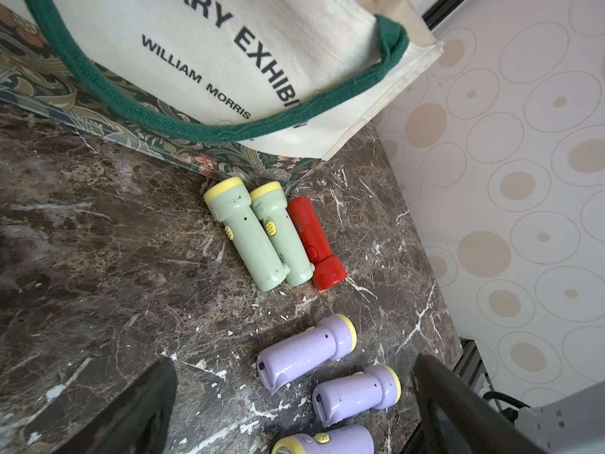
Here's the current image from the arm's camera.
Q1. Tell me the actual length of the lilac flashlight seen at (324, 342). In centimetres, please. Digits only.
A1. 12.2

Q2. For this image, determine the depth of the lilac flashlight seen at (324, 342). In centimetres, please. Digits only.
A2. 28.2

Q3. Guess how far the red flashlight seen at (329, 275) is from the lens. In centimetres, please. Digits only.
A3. 32.6

